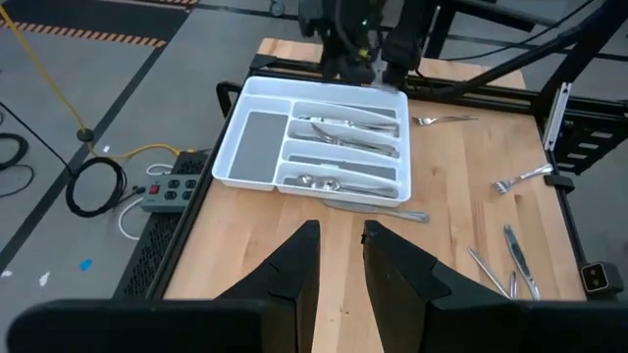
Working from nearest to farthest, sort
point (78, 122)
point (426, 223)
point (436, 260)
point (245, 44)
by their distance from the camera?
1. point (436, 260)
2. point (426, 223)
3. point (78, 122)
4. point (245, 44)

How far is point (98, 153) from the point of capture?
1.709 metres

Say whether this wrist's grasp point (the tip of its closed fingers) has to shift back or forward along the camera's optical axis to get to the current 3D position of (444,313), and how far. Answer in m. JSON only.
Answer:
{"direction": "back", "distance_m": 0.056}

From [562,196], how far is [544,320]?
79.9 cm

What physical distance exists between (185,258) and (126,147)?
1452 millimetres

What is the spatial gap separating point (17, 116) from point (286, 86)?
6.541 feet

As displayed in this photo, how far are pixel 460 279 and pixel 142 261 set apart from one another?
36.41 inches

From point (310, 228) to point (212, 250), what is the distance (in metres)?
0.532

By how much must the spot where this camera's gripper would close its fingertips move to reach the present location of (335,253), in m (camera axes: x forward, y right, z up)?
(0.474, 0.024, -0.116)

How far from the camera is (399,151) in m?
0.699

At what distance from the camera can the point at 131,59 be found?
7.012 feet

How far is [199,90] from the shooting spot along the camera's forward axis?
1989 millimetres

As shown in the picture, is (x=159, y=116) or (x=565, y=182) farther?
(x=159, y=116)

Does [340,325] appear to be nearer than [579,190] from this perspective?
Yes

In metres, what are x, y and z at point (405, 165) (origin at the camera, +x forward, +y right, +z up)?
(0.649, 0.182, 0.029)

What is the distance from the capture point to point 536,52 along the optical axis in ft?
2.168

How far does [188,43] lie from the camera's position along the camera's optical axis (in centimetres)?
225.5

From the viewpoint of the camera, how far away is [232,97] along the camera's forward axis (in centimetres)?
82.5

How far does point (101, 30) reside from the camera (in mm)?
2300

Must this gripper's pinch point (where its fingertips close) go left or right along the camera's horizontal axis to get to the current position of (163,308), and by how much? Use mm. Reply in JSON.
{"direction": "left", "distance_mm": 27}

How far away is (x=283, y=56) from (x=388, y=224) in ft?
1.836

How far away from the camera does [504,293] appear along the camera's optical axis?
54.8cm

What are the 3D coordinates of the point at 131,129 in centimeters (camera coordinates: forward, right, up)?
(179.7, -105.1, 28.3)

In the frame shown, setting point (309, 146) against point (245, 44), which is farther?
point (245, 44)

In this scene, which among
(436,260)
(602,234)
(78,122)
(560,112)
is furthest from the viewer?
(78,122)

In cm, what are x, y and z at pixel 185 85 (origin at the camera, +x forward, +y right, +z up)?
(200.8, -82.9, 59.6)

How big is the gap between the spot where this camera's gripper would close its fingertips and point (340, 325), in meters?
0.462
